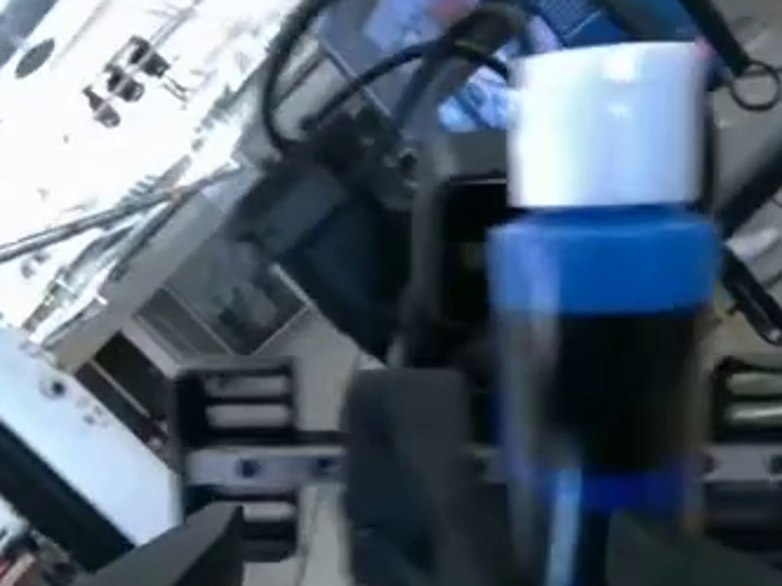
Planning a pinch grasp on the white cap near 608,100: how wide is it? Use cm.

2.7 cm.

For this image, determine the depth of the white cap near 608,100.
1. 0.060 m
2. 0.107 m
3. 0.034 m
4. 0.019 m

2. 0.107 m

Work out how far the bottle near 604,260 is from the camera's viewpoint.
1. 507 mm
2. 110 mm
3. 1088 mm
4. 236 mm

2. 110 mm

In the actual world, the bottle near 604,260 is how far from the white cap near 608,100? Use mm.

22 mm.

